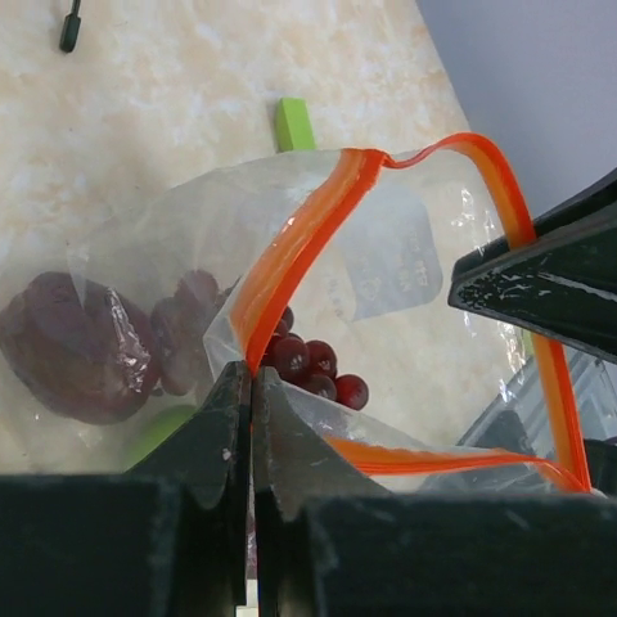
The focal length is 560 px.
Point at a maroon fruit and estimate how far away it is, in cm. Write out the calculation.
Position in the image: (71, 328)
Edges: (25, 290), (140, 406)
Size in pixels = sqrt((140 - 25)**2 + (406 - 290)**2) = 163 px
Physical size ~ 9.5 cm
Distance from the camera = focal length * physical size / size in pixels = 560 * 9.5 / 163 = 32.6 cm
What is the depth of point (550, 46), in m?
0.57
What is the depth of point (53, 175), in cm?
34.1
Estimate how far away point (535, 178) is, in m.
0.64
